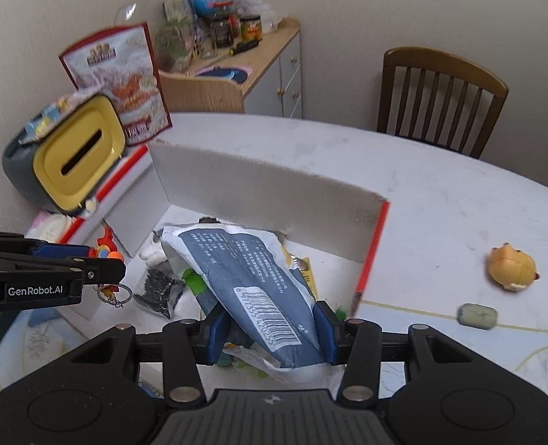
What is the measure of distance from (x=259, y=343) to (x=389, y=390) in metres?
0.199

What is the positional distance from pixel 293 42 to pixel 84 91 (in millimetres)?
658

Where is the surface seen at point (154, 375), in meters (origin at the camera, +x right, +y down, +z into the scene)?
(-0.115, 0.146, 0.239)

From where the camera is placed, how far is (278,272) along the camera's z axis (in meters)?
0.119

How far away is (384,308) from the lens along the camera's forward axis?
0.896ft

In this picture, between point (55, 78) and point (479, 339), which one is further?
point (55, 78)

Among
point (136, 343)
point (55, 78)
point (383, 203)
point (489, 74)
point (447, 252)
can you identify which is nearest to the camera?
point (136, 343)

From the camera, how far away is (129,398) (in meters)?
0.045

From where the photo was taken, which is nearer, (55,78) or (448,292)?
(448,292)

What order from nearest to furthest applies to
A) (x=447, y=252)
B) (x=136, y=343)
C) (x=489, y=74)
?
(x=136, y=343) → (x=447, y=252) → (x=489, y=74)

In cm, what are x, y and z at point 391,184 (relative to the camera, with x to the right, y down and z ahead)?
(16.1, -5.3, 37.7)

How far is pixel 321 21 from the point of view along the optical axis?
0.801 metres

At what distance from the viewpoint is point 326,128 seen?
46.3 cm

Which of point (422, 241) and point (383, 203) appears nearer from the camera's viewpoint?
point (383, 203)

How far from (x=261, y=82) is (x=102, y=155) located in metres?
0.372

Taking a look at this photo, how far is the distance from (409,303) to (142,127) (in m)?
0.482

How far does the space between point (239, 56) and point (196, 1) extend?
32.5 centimetres

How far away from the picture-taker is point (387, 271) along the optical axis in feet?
0.979

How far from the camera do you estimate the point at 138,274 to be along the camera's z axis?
305mm

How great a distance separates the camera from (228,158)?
0.904 ft

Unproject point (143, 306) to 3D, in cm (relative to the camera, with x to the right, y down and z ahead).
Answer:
(-13.7, 8.7, 27.7)

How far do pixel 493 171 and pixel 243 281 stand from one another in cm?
48.7

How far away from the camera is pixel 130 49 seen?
0.355 m
